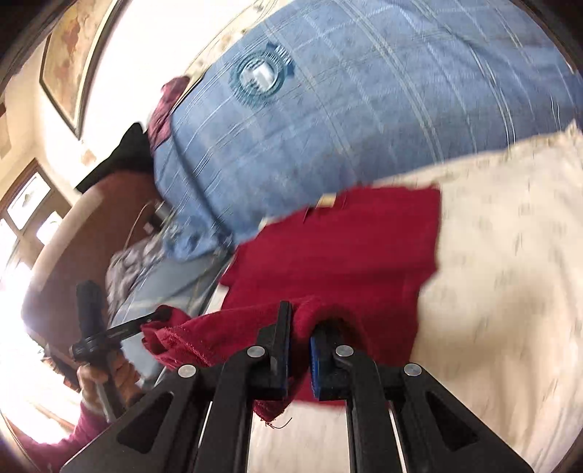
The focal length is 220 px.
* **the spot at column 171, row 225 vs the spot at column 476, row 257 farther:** The spot at column 171, row 225.
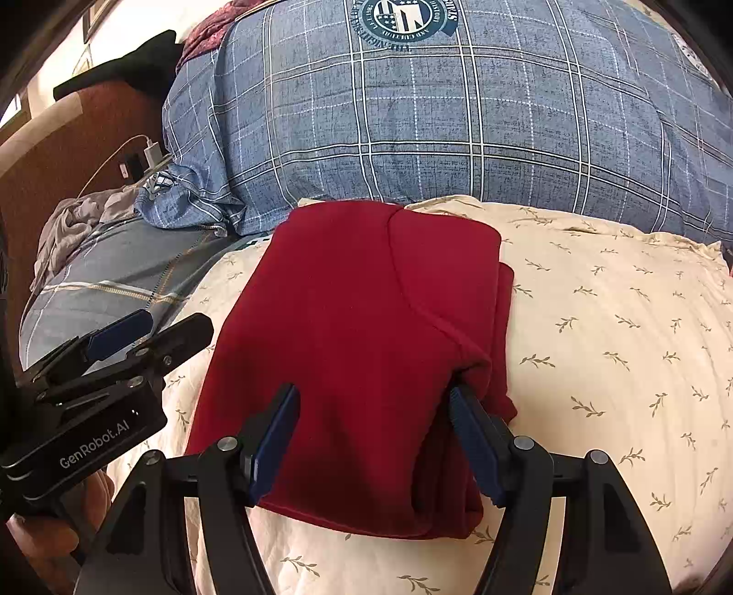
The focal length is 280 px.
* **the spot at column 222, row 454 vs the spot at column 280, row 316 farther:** The spot at column 280, row 316.
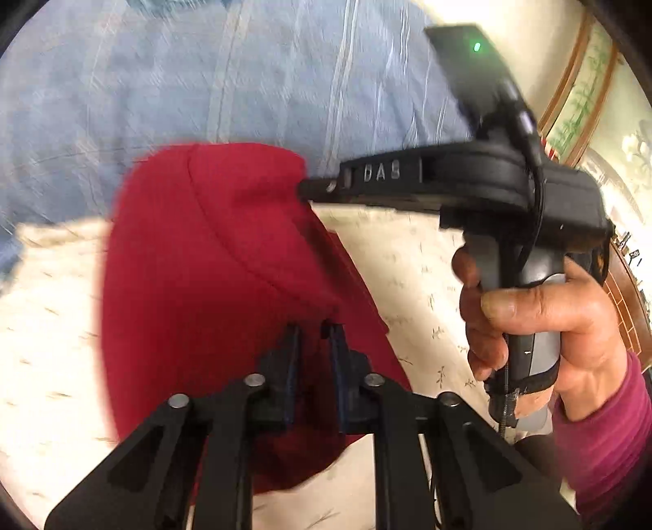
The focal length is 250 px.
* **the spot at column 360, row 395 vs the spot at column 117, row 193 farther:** The spot at column 117, row 193.
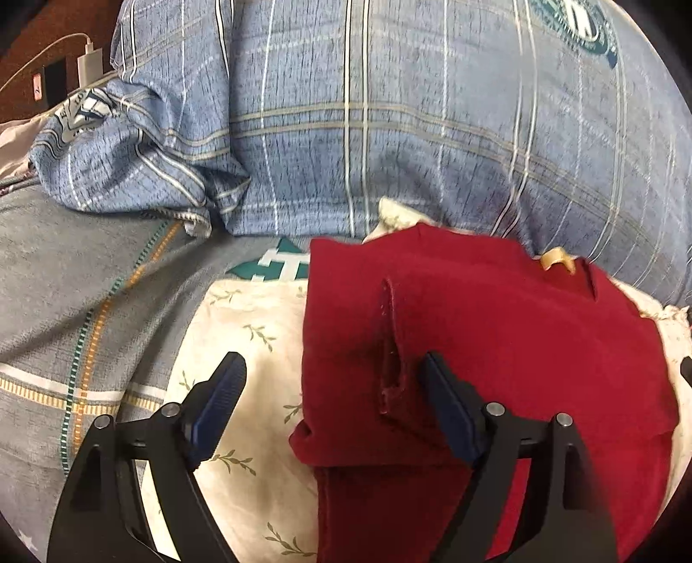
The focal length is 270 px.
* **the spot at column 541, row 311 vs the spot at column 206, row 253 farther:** The spot at column 206, row 253.
